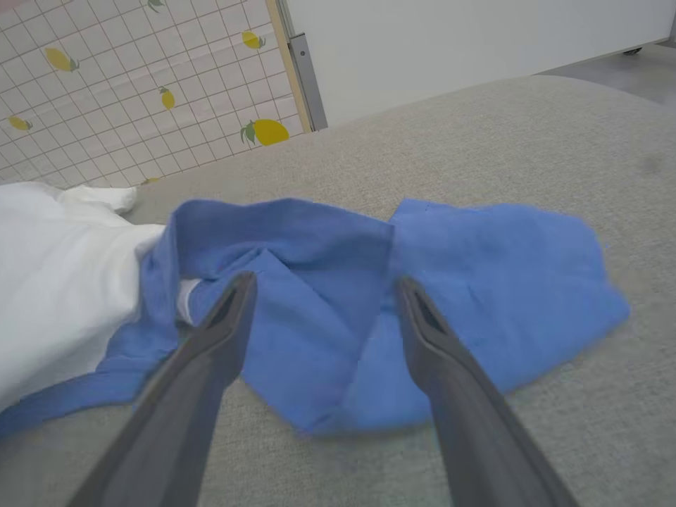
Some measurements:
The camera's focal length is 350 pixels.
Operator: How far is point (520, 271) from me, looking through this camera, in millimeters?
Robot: approx. 170mm
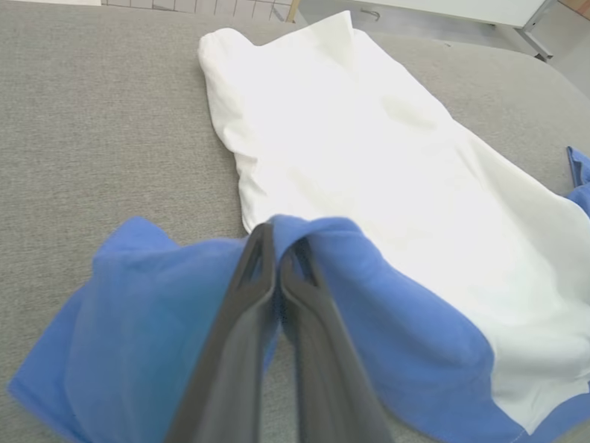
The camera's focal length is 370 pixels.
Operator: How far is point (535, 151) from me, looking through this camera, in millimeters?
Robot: approx. 445mm
